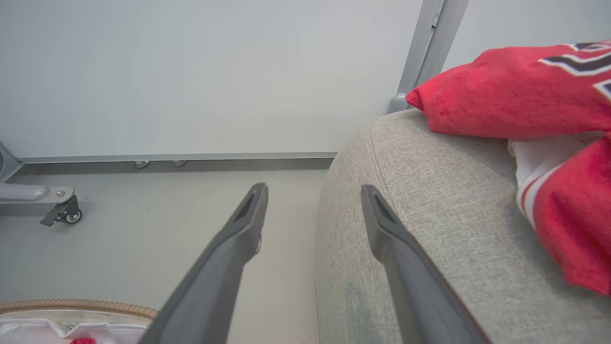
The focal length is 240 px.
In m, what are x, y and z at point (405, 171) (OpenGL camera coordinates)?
(0.079, 0.000, -0.184)

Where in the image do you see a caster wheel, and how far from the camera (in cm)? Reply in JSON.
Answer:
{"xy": [64, 214], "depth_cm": 49.6}

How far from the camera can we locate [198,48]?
0.428 metres

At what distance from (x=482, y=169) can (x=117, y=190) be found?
2.503 ft

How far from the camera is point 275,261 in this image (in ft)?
1.558

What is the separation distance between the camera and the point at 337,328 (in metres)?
0.177

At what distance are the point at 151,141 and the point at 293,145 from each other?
1.131ft

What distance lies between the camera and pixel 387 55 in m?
0.455

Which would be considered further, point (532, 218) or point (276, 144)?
point (276, 144)

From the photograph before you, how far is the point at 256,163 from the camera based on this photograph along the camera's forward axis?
69.1cm

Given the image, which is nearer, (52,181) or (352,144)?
(352,144)

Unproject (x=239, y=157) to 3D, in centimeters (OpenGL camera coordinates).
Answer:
(-16.9, 3.5, -61.1)

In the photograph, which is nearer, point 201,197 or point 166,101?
point 166,101

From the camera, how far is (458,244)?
132mm

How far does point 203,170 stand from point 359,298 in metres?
0.612

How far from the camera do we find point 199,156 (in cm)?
60.1

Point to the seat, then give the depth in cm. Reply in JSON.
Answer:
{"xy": [429, 214], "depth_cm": 15.2}

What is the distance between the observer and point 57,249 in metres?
0.480

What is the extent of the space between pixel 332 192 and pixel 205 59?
37.4 cm
